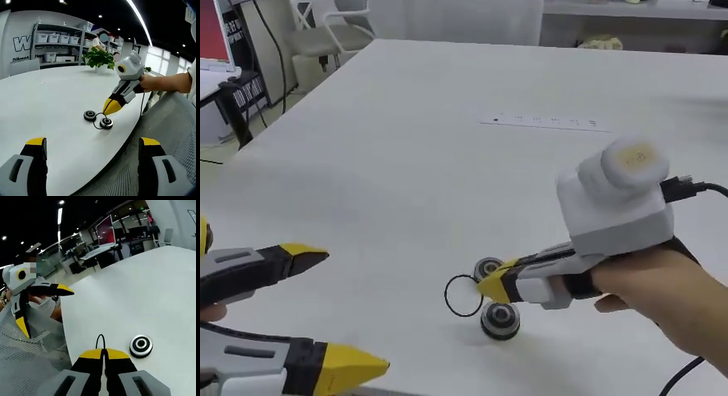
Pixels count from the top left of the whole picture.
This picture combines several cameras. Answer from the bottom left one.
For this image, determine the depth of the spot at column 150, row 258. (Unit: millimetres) 488 millimetres
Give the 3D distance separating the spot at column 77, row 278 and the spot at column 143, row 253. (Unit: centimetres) 264 centimetres
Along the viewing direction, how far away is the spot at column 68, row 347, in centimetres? 21 centimetres
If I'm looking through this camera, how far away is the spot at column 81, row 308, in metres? 0.32 metres
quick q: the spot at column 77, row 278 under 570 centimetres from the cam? yep
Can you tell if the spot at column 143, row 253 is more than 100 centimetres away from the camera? nope
